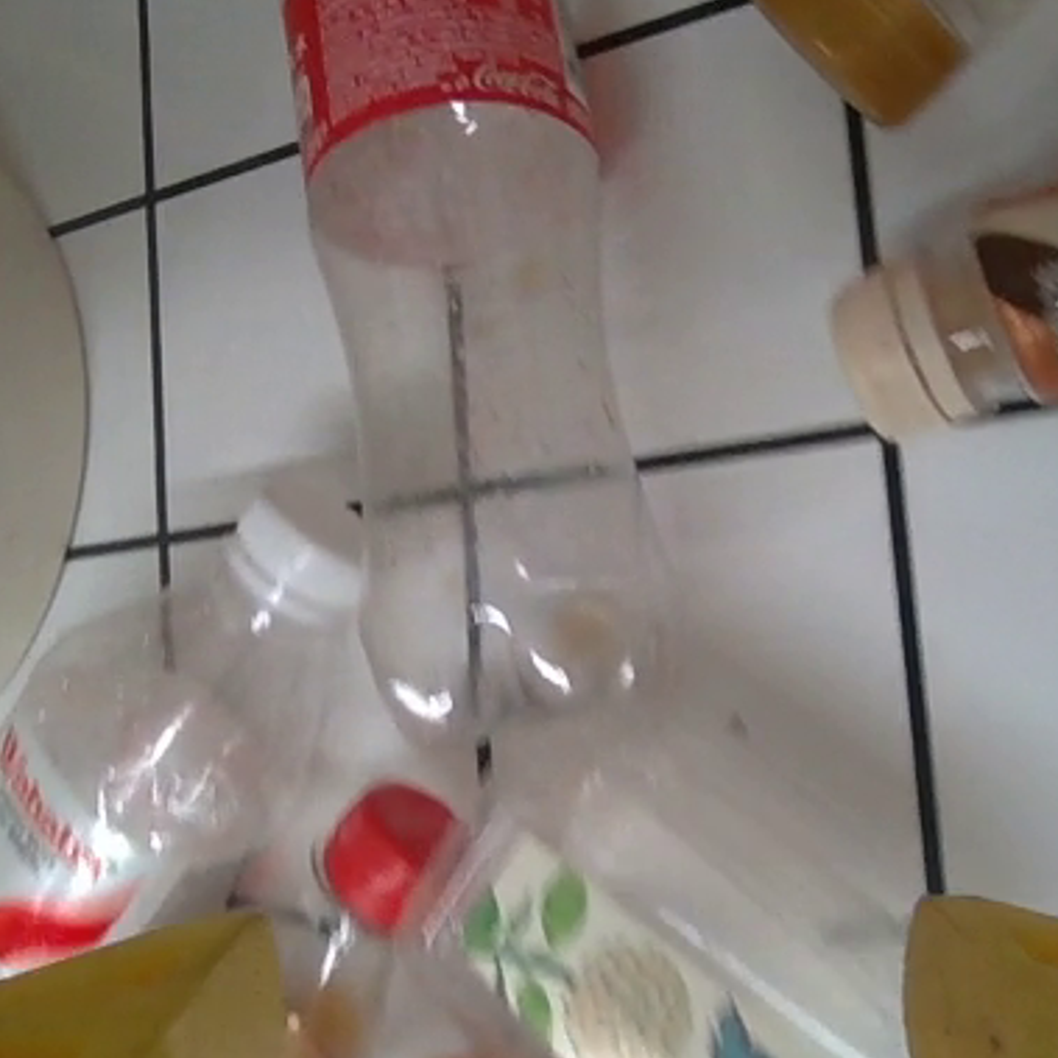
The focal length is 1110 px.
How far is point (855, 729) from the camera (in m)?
0.223
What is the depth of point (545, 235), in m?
0.220
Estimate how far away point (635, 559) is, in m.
0.219
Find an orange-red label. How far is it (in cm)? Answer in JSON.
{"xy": [431, 6], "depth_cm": 21.2}
